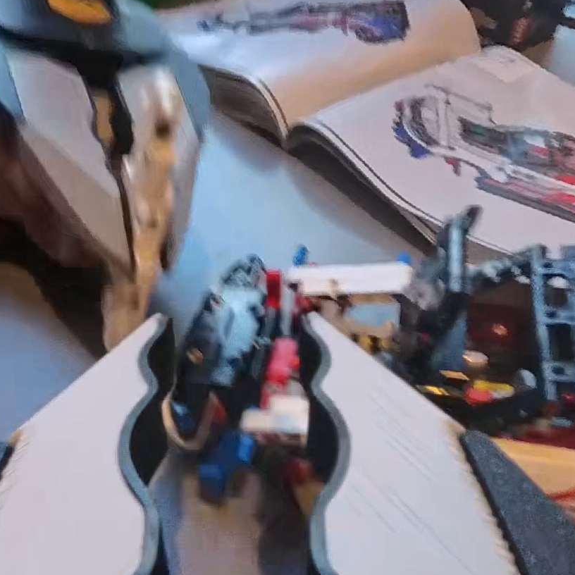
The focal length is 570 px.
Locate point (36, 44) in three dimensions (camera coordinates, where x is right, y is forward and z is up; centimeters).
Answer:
(-9.6, 22.5, 8.9)

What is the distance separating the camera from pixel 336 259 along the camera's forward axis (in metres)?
0.326

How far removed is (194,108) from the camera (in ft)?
0.755

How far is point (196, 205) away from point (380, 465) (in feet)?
0.978

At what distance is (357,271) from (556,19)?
36.9cm

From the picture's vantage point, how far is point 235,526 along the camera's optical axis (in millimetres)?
208

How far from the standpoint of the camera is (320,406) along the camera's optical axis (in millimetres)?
103

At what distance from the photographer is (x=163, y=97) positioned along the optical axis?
154 mm

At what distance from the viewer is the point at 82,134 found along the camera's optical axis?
0.195 meters

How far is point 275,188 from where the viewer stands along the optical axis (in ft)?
1.238

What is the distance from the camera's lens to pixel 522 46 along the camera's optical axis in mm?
503

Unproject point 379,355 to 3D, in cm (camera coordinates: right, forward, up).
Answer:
(3.5, 22.8, -2.9)

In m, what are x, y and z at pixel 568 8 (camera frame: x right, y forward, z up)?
(0.241, 0.569, 0.235)

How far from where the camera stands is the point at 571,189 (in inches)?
14.17
